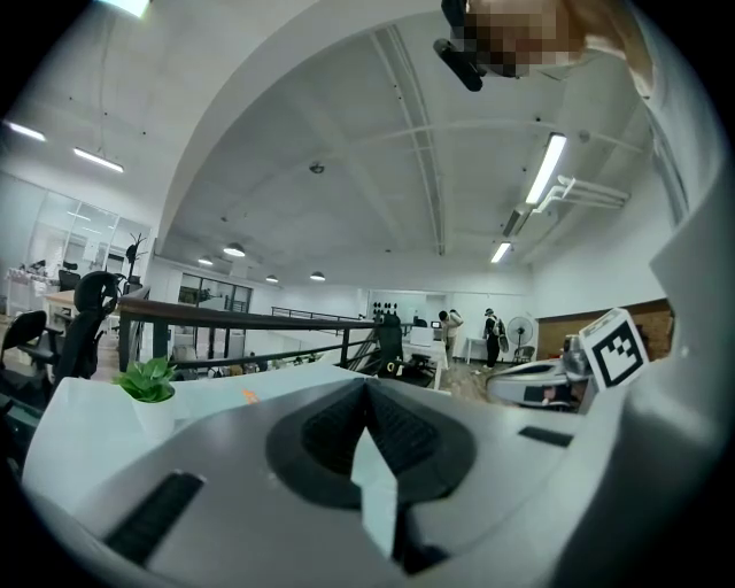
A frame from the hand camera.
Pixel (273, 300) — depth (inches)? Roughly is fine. 243
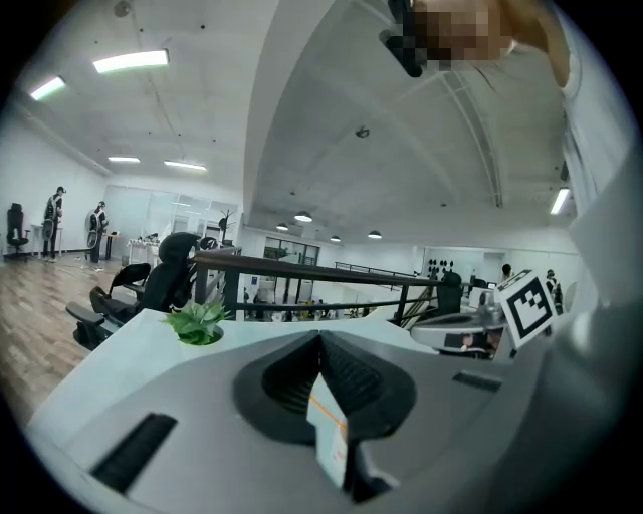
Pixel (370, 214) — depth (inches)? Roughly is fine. 231
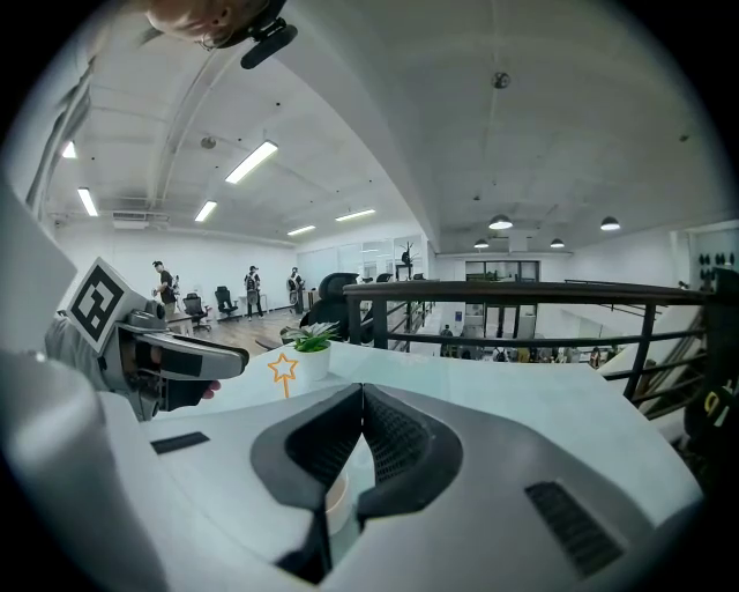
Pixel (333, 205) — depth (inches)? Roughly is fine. 192
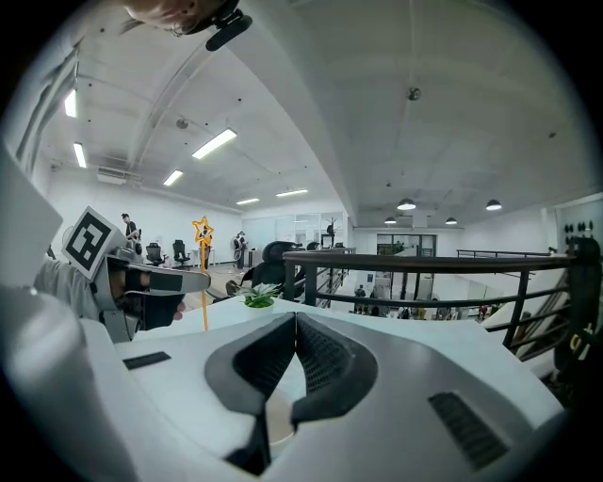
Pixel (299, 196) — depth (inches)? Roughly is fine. 215
